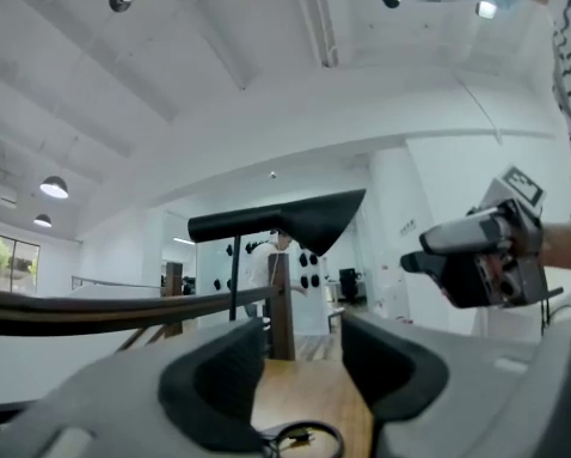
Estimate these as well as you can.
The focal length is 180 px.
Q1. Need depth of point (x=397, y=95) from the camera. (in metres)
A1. Roughly 1.482 metres from the viewpoint.

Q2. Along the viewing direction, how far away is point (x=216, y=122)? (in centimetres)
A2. Somewhere near 225.3 centimetres.

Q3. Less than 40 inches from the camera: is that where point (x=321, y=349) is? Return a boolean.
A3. False

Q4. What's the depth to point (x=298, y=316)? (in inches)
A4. Its depth is about 128.0 inches.

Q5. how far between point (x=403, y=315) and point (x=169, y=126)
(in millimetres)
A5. Estimated: 4757 millimetres.

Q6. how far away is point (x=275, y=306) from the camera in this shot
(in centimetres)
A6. 134.8 centimetres.

